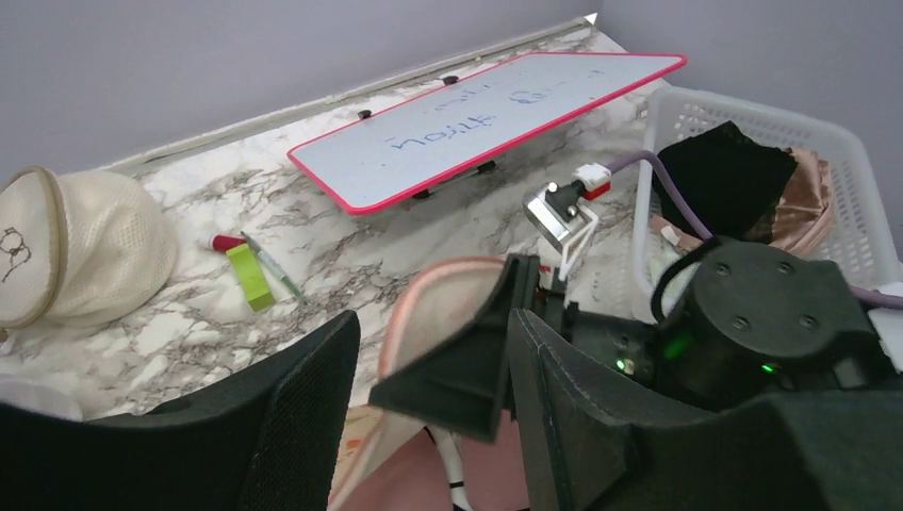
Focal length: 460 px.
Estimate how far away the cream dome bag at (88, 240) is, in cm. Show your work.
Actual span ≈ 15.9 cm
Edge pixels: (88, 171), (88, 325)
Apparent span = 325 − 171 = 154 px
Depth = focal length × actual span / apparent span = 460 × 15.9 / 154 = 47.5 cm
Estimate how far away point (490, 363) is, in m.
0.25
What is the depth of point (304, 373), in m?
0.09
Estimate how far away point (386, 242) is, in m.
0.57
